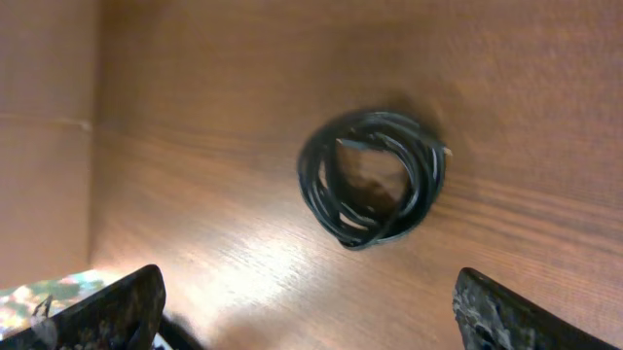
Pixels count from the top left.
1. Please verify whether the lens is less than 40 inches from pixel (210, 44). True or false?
True.
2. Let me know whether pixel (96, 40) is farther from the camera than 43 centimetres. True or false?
True.
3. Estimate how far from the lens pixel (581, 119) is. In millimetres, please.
204 millimetres.
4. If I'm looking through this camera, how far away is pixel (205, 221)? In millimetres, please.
485 millimetres.
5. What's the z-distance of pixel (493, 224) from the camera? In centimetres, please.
23.7 centimetres.
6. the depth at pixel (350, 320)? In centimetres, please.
31.9 centimetres.
